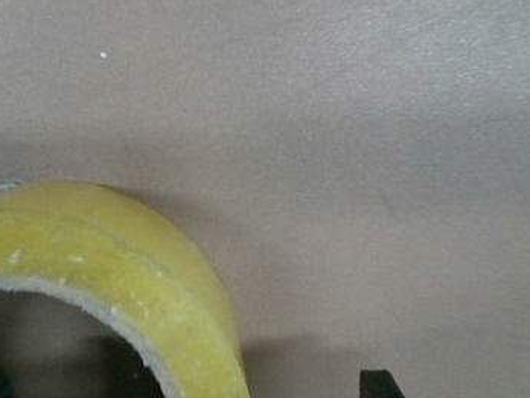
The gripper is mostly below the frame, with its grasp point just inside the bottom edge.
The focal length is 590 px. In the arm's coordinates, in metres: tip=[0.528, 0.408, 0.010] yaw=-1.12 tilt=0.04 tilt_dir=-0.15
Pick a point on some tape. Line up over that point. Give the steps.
Tape: pixel (102, 259)
Spot straight below the gripper: (187, 383)
Gap right in the image: about -0.015 m
Gap up in the image: about 0.044 m
Image right, in the arm's axes = (cos(yaw), sin(yaw)) = (cos(-1.12), sin(-1.12)) = (0.436, -0.900)
Image up, in the arm's axes = (-sin(yaw), cos(yaw)) = (0.900, 0.436)
Move = gap right * image right + gap up * image up = -0.015 * (0.436, -0.900) + 0.044 * (0.900, 0.436) = (0.033, 0.033) m
Target = tip + move = (0.528, 0.408) + (0.033, 0.033) = (0.561, 0.441) m
Length of the move = sqrt(0.033^2 + 0.033^2) = 0.047 m
Already lined up (within 0.02 m)? 0.047 >= 0.02, so no
